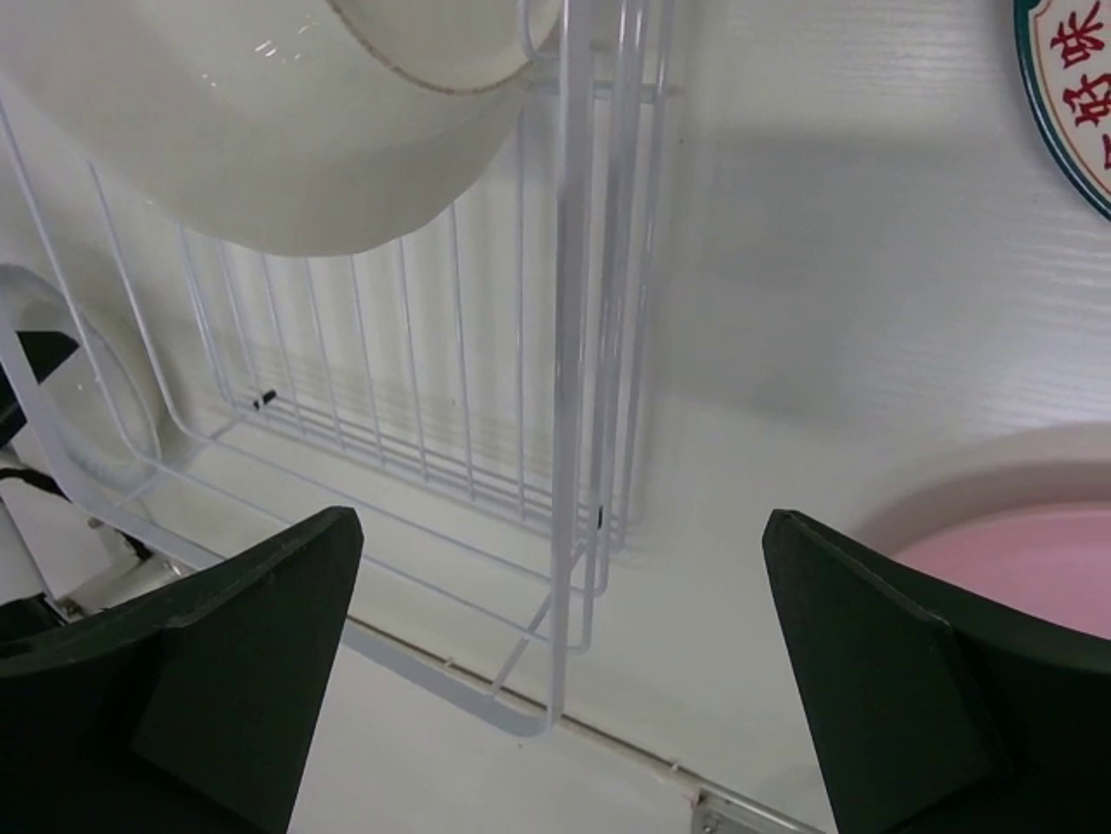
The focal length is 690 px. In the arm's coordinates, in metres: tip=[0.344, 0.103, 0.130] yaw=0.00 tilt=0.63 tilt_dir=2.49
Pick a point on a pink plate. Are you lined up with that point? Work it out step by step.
Pink plate: pixel (1038, 560)
Spot straight below the gripper: (742, 329)
Gap right in the image ≈ 0.114 m
Gap up in the image ≈ -0.065 m
Image right, in the arm's axes = (cos(yaw), sin(yaw)) = (cos(0.00), sin(0.00)) = (1.000, 0.000)
Image up, in the arm's axes = (-sin(yaw), cos(yaw)) = (0.000, 1.000)
Move = gap right × image right + gap up × image up = 0.114 × (1.000, 0.000) + (-0.065) × (0.000, 1.000) = (0.114, -0.065) m
New position = tip + move = (0.344, 0.103) + (0.114, -0.065) = (0.458, 0.038) m
Length of the move = √(0.114² + (-0.065)²) = 0.131 m
Lined up (within 0.02 m)? 0.131 ≥ 0.02, so no
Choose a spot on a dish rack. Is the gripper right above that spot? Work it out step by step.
Dish rack: pixel (438, 383)
Spot straight below the gripper: (742, 329)
Gap right in the image ≈ -0.152 m
Gap up in the image ≈ -0.056 m
Image right, in the arm's axes = (cos(yaw), sin(yaw)) = (cos(0.00), sin(0.00)) = (1.000, 0.000)
Image up, in the arm's axes = (-sin(yaw), cos(yaw)) = (0.000, 1.000)
Move = gap right × image right + gap up × image up = -0.152 × (1.000, 0.000) + (-0.056) × (0.000, 1.000) = (-0.152, -0.056) m
New position = tip + move = (0.344, 0.103) + (-0.152, -0.056) = (0.192, 0.047) m
Length of the move = √((-0.152)² + (-0.056)²) = 0.162 m
Lined up (within 0.02 m)? 0.162 ≥ 0.02, so no
